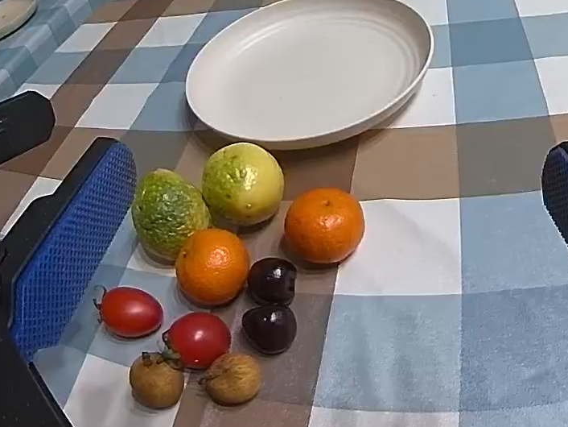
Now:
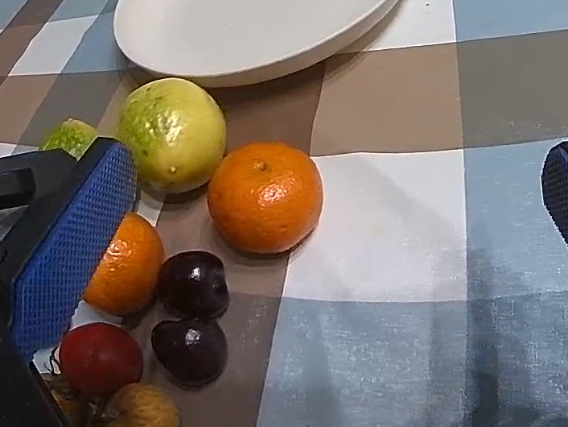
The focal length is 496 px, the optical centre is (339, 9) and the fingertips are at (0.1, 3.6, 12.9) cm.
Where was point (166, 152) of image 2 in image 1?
[243, 194]
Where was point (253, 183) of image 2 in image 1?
[321, 213]
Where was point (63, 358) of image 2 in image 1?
[173, 337]
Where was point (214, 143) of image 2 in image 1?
[276, 189]
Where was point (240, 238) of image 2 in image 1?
[308, 251]
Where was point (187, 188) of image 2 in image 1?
[257, 220]
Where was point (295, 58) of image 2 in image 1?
[338, 132]
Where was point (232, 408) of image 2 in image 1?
[299, 368]
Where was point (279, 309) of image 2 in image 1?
[332, 302]
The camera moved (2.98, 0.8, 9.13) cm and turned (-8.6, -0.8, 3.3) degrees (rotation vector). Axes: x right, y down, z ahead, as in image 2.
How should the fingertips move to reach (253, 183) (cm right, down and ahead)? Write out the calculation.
Same point in image 1: (321, 213)
Lens distortion: noticeable, but triangulation still works here
Without the rotation = (321, 213) rotated by (8.6, 0.8, -3.3) degrees = (338, 131)
Disparity in x = 338 - 253 = 85 px
Pixels from centre = 338 - 339 = -1 px
Depth = (focal length * move right - pixels from centre * move ahead) / disparity = (496 * 2.98 - (-1) * 9.13) / 85 = (1478.08 - (-9.13)) / 85 = 1487.21 / 85 = 17.5 cm
Right of the camera ≈ -3.2 cm
Down from the camera ≈ 6.5 cm
Offset = (right, down, depth) - fingertips = (-3.2, 6.5, 17.5) - (0.1, 3.6, 12.9) = (-3.3, 2.9, 4.6) cm
If I closed now, would that point be between the fingertips? no
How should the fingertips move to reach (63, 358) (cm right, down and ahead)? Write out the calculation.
Same point in image 1: (173, 337)
Lens distortion: too large to triangulate
Depth ≈ 12.2 cm
Right of the camera ≈ -9.8 cm
Down from the camera ≈ 12.4 cm
Offset = (right, down, depth) - fingertips = (-9.8, 12.4, 12.2) - (0.1, 3.6, 12.9) = (-9.9, 8.8, -0.7) cm
If I closed now, would that point be between the fingertips? no
